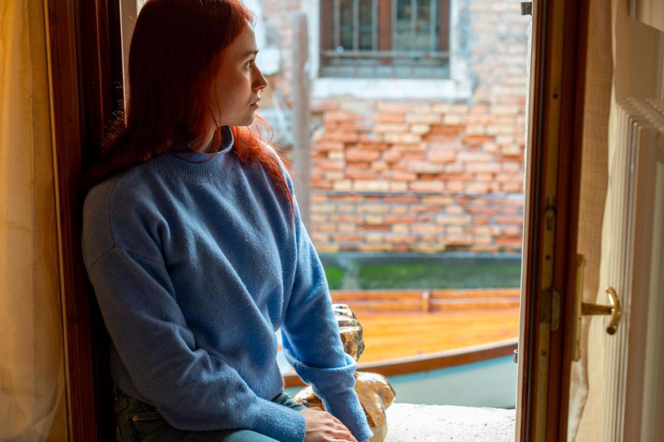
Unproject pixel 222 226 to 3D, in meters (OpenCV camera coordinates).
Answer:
(-0.16, 0.01, 1.05)

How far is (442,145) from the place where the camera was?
454cm

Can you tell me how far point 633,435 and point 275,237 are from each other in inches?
23.6

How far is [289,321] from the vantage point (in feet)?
3.96

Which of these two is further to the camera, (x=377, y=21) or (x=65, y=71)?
(x=377, y=21)

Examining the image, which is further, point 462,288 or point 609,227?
point 462,288

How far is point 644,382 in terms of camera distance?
2.50 feet

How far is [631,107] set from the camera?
0.80m

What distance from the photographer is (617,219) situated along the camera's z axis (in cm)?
83

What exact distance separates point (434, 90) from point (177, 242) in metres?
3.76

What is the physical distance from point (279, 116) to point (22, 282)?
364 centimetres

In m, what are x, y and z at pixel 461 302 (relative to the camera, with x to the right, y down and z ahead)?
(0.84, 0.53, 4.58)

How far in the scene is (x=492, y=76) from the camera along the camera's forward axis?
450cm

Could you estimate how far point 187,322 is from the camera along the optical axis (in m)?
1.03

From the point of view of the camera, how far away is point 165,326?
3.14 feet

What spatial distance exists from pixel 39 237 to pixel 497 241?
3929mm

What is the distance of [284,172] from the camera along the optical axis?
119 cm

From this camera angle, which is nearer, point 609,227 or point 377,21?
point 609,227

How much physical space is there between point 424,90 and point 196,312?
3.74m

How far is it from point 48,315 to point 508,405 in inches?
114

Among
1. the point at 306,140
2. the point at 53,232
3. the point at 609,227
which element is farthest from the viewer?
the point at 306,140

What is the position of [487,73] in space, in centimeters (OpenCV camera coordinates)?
(98, -94, 450)

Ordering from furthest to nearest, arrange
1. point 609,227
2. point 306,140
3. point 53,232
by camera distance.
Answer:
point 306,140 > point 53,232 > point 609,227
